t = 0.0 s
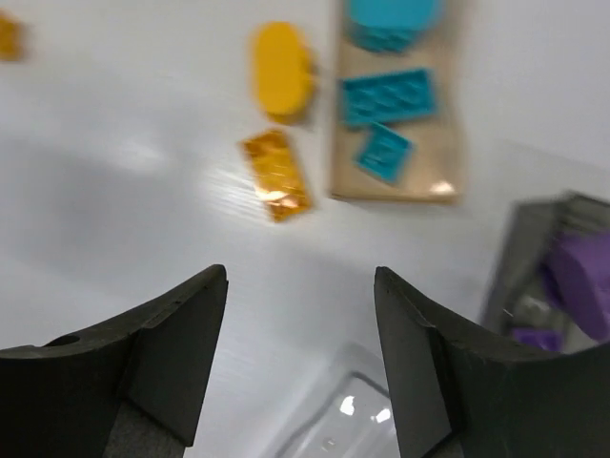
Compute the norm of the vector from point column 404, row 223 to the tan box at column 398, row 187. approximately 2.8cm
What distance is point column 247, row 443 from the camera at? approximately 29.2cm
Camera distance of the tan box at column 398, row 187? approximately 28.0cm
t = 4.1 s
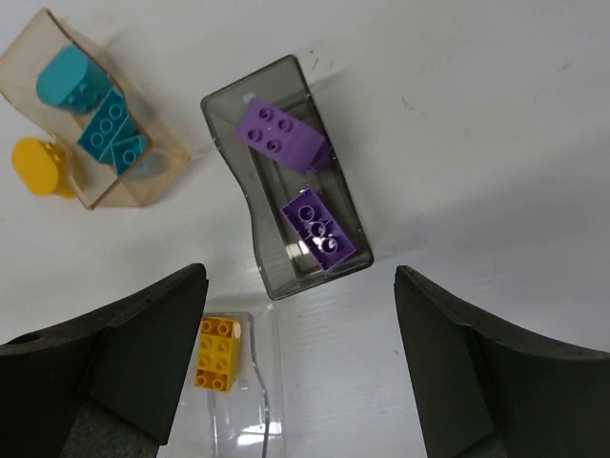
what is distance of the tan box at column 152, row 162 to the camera approximately 32.9cm
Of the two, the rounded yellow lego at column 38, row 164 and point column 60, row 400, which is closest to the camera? point column 60, row 400
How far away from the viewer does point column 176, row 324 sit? approximately 12.0cm
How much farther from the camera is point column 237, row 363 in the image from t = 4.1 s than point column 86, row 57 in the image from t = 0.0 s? 5.0cm
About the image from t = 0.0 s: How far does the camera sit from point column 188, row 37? approximately 28.2cm
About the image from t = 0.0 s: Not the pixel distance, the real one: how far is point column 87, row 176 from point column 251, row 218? approximately 13.2cm
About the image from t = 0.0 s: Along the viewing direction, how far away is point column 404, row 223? approximately 28.2cm
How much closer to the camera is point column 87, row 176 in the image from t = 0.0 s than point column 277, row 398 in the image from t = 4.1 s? 4.4cm
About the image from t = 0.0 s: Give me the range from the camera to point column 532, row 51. approximately 27.3cm
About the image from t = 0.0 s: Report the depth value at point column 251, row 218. approximately 28.5cm
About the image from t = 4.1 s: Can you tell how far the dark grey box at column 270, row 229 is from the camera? approximately 31.1cm
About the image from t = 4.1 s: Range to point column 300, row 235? approximately 30.2cm
